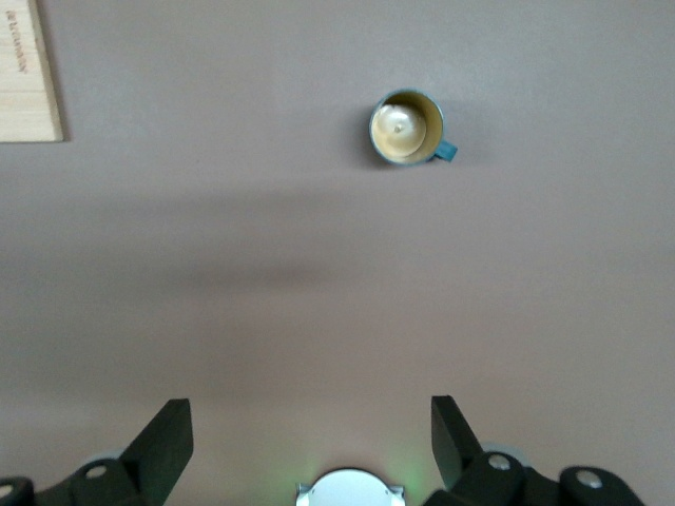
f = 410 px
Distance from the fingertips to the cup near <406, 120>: 44 cm.
